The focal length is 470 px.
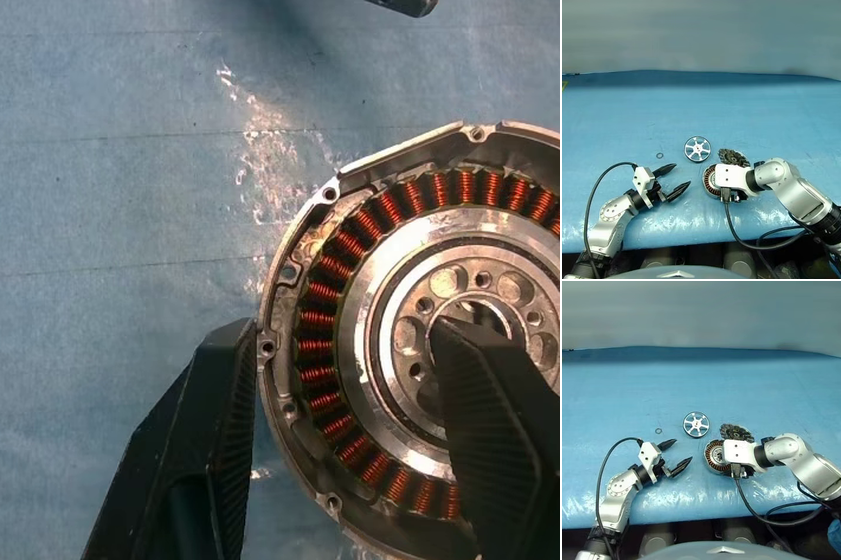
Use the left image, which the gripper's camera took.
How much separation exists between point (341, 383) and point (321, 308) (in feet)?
0.06

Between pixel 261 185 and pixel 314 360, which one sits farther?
pixel 261 185

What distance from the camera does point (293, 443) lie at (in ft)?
0.35

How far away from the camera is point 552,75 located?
0.488 feet

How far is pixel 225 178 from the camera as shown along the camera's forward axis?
5.30 inches

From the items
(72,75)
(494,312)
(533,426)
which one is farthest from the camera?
(72,75)

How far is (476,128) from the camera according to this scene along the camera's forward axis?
0.10 meters

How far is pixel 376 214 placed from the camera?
111mm

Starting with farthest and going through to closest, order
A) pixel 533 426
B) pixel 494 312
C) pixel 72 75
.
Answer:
pixel 72 75
pixel 494 312
pixel 533 426

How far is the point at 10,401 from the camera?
0.400 ft

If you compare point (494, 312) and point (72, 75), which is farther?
point (72, 75)

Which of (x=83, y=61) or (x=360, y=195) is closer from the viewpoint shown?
(x=360, y=195)

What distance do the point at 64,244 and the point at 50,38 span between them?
0.202 ft

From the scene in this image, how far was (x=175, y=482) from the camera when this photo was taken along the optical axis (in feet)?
0.20

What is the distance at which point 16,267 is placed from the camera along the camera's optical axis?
12.6 centimetres

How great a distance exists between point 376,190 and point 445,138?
19 mm

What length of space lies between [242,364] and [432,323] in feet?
0.16

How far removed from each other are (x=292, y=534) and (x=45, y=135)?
0.13m

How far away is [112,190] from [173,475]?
93mm

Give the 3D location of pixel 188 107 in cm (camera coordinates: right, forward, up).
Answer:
(-2.7, 13.6, 5.0)

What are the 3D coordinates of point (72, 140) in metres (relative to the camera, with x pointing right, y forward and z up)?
(-0.058, 0.132, 0.039)

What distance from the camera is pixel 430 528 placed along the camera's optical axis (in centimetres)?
10.3

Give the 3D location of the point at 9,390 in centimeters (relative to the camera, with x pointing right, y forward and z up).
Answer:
(-7.0, 12.2, -2.9)
